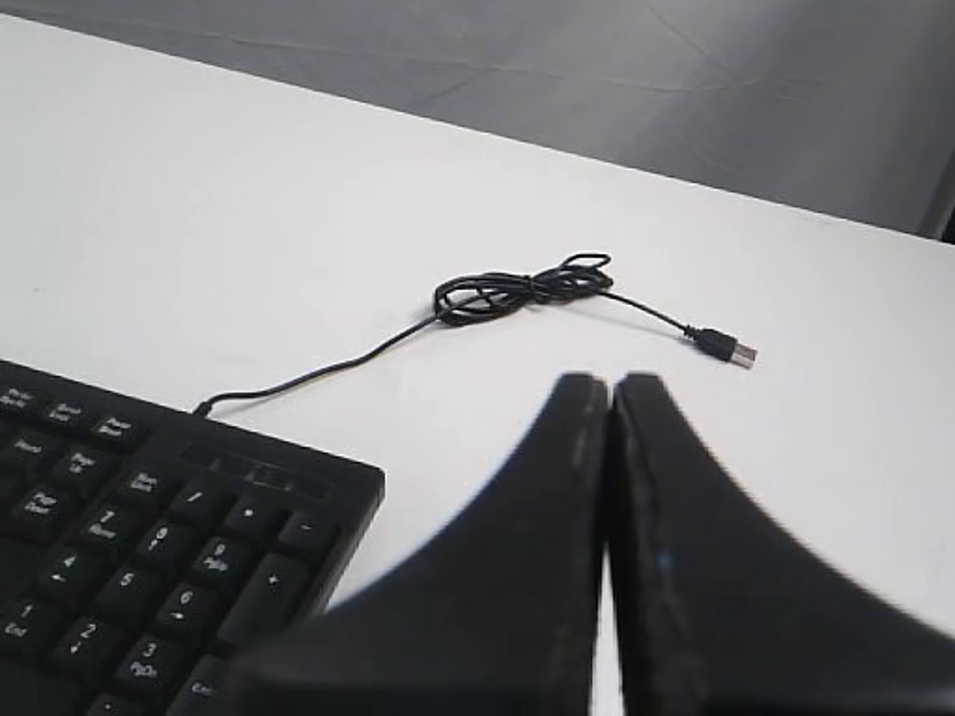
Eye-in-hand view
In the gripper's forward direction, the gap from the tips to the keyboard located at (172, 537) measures 13.4 cm.
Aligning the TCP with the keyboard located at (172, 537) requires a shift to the left.
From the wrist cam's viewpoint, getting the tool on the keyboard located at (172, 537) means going down.
